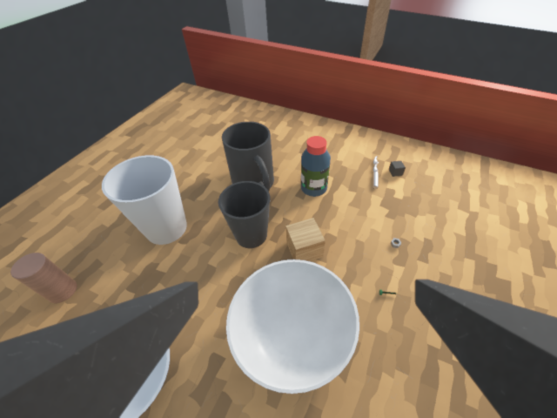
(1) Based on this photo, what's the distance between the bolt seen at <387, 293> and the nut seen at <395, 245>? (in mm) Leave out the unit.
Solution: 77
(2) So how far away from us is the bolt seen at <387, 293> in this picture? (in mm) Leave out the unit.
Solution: 379
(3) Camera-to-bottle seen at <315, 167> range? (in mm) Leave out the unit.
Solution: 453
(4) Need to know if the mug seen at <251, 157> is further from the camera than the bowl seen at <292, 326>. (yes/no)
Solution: Yes.
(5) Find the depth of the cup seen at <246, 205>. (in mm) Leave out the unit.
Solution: 442
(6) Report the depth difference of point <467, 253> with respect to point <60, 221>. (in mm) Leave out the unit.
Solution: -80
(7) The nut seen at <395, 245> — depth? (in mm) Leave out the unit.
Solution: 423
